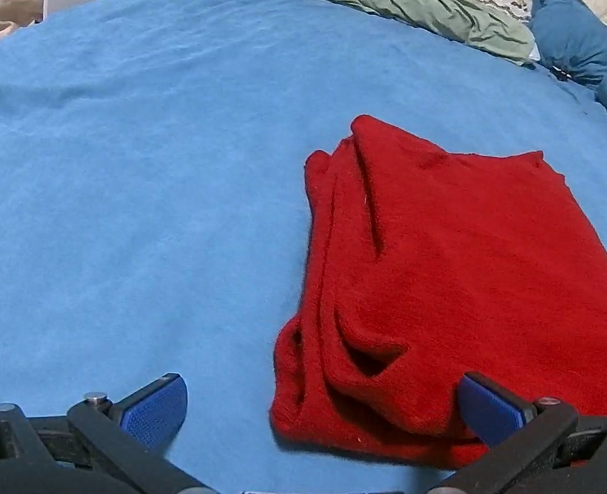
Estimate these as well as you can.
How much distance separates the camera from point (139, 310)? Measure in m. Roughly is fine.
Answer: around 0.17m
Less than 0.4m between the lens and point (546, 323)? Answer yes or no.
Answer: yes
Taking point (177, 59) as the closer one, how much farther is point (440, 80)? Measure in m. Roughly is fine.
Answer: around 0.18m
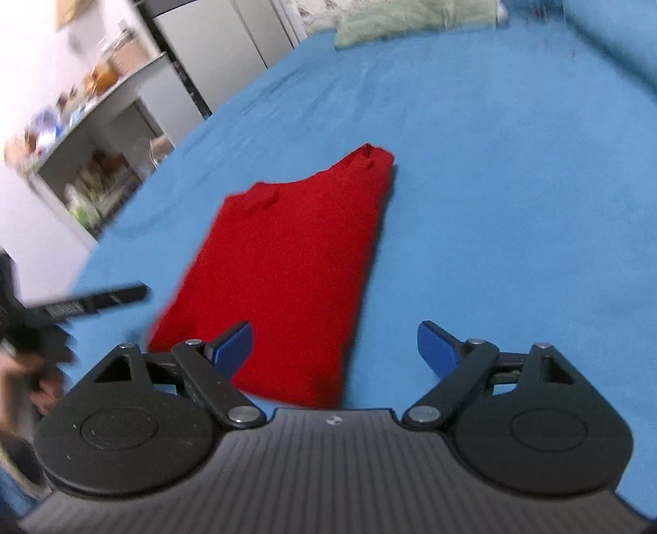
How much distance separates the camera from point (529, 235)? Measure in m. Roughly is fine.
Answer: around 0.23m
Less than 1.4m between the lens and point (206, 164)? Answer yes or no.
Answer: yes
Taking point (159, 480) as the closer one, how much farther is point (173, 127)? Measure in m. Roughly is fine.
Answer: around 0.88m
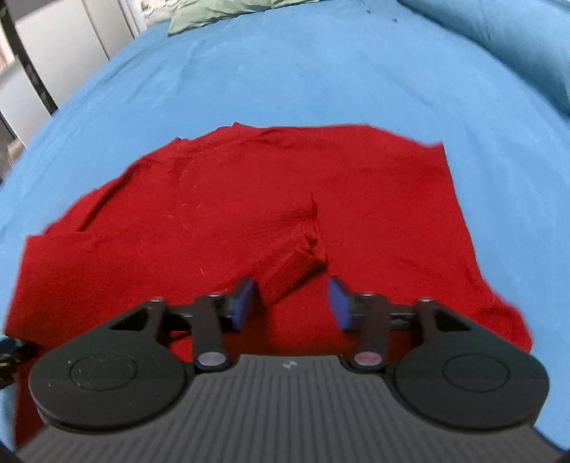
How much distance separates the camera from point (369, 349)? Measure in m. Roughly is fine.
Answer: around 0.06m
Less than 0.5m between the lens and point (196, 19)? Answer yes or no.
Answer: no
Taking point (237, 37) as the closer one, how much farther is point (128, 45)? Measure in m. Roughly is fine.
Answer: around 0.31m
